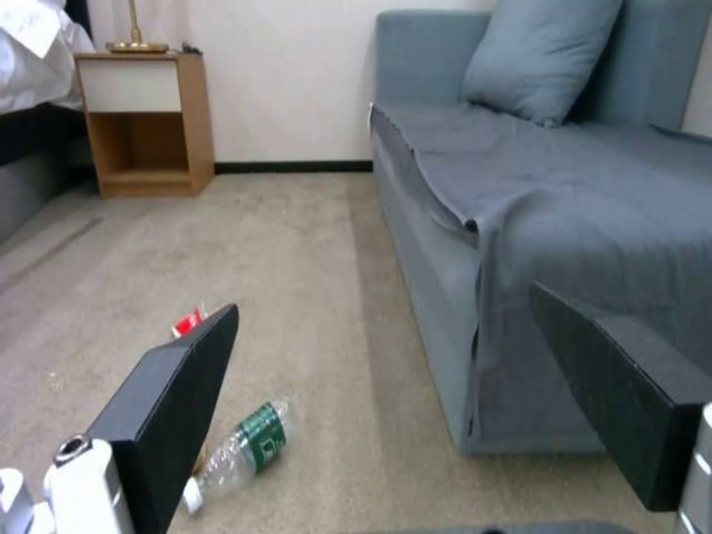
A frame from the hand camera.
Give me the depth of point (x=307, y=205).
149.9cm

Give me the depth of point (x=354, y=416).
64.1cm

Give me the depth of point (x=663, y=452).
7.6cm

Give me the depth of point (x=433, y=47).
160.5cm

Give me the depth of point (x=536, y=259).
40.4cm

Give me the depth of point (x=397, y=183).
89.5cm

